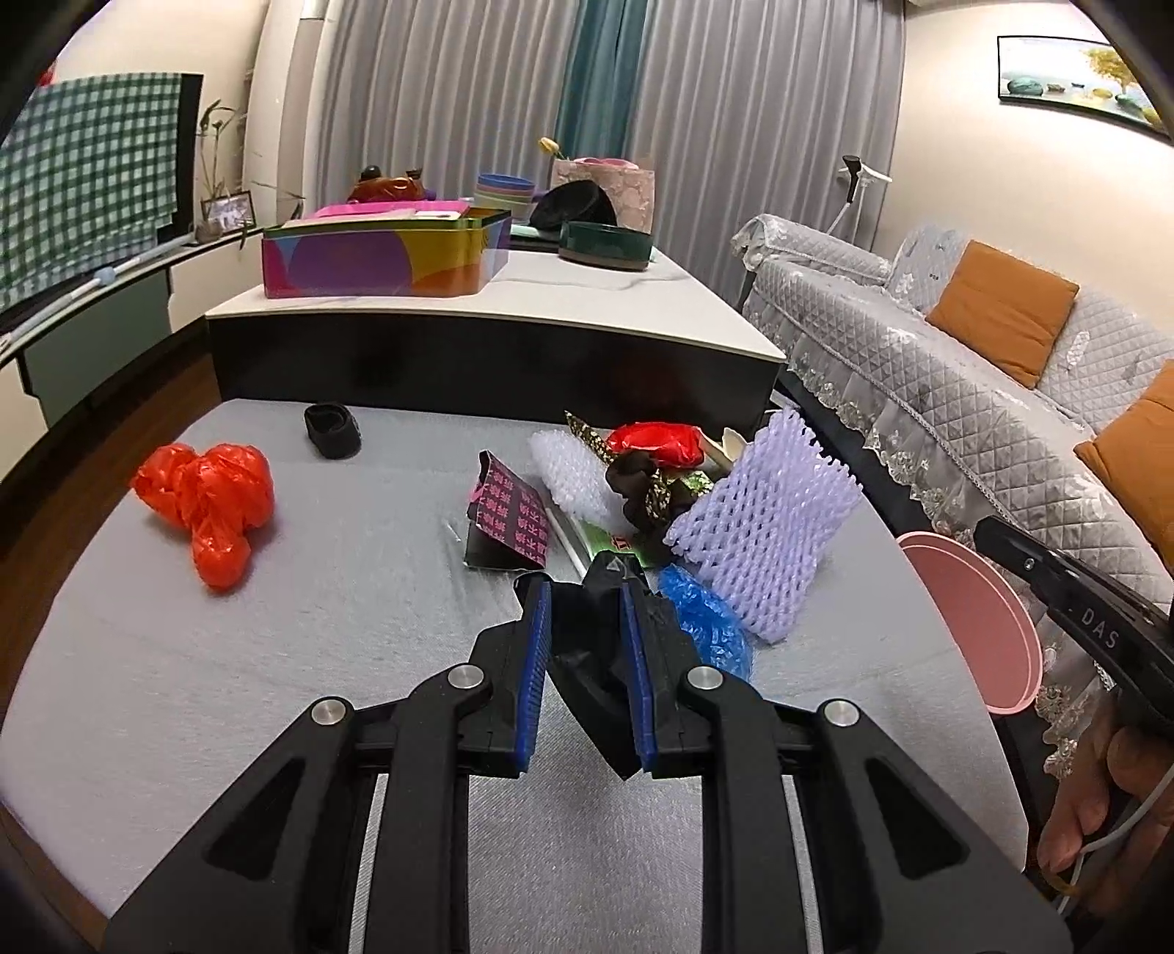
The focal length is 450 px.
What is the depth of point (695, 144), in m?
1.678
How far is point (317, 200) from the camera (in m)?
1.551
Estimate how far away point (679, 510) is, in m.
0.273
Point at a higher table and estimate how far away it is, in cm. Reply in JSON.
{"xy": [514, 309], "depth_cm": 37.1}
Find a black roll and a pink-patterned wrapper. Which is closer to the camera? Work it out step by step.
Black roll: at (332, 430), depth ≈ 32.5 cm
Pink-patterned wrapper: at (511, 514), depth ≈ 27.1 cm
Depths: 27.1 < 32.5
Closer to the camera: pink-patterned wrapper
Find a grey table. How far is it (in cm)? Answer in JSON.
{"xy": [294, 646], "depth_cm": 19.7}
